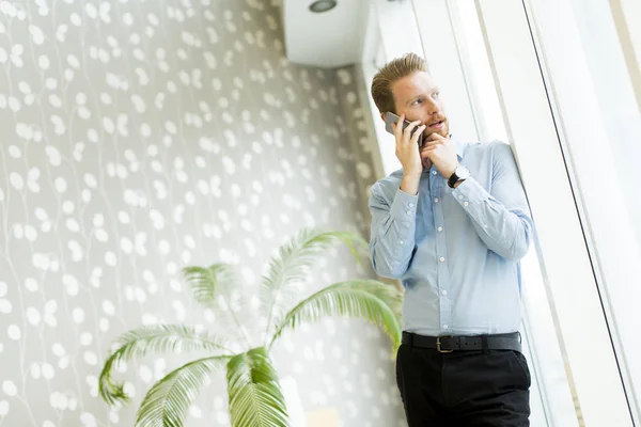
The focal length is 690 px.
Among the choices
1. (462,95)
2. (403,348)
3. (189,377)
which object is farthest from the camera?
(189,377)

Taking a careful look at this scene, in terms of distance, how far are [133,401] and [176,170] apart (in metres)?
1.37

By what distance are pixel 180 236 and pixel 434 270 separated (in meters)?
2.56

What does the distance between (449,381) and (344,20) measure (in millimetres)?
3009

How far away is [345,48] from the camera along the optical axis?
4590mm

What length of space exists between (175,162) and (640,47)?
3271 mm

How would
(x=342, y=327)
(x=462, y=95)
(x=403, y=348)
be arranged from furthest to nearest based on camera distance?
(x=342, y=327)
(x=462, y=95)
(x=403, y=348)

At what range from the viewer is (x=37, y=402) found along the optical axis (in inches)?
139

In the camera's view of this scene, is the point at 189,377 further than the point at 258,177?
No

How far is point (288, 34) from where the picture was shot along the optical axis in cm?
439

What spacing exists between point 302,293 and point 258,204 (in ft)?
2.06

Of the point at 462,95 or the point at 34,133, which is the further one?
the point at 34,133

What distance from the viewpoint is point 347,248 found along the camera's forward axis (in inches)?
179

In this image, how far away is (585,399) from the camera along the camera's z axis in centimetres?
178

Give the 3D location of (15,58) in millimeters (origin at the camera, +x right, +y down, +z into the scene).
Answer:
(-1748, -891, 3953)

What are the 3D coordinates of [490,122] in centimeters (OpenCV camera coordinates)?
(67, -36, 270)

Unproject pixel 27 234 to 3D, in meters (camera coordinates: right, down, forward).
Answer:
(-1.59, 0.11, 3.73)

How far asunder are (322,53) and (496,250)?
3.18 m

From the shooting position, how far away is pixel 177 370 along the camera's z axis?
3475mm

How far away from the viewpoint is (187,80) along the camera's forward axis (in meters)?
4.39

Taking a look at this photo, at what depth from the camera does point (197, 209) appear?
4184 mm

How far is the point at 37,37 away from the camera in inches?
159
